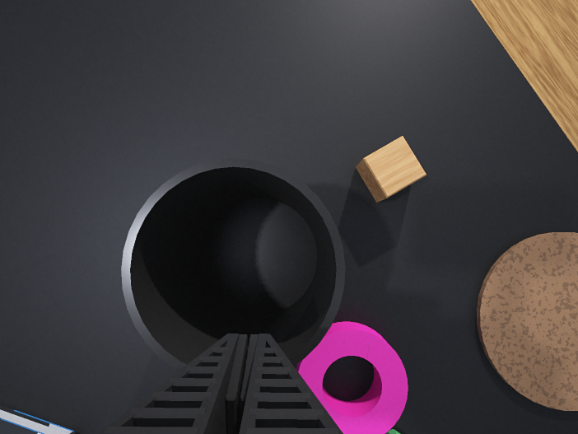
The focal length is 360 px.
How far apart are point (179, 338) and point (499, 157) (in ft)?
0.675

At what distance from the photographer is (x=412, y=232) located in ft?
0.713

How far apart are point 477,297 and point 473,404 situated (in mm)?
62

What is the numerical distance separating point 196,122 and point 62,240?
10.9 cm

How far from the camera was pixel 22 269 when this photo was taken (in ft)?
0.716

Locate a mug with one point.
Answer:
[232,261]

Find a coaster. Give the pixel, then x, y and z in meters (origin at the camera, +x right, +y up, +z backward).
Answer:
(537, 319), at (0.143, -0.059, -0.209)

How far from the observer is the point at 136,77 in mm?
225

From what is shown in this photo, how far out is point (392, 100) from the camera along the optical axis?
222 mm

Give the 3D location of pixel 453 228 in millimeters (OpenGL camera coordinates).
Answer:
(99, -7, -217)

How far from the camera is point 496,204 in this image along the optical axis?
0.714 feet

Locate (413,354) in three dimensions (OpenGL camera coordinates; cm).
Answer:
(7.3, -8.1, -21.3)

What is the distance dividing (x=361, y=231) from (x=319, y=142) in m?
0.060

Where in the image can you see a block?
(390, 169)

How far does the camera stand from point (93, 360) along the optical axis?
215 millimetres

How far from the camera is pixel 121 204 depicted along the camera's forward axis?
22.0 centimetres

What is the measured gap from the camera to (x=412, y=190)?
0.718 feet

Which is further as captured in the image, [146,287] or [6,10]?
[6,10]

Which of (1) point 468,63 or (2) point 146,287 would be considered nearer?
(2) point 146,287
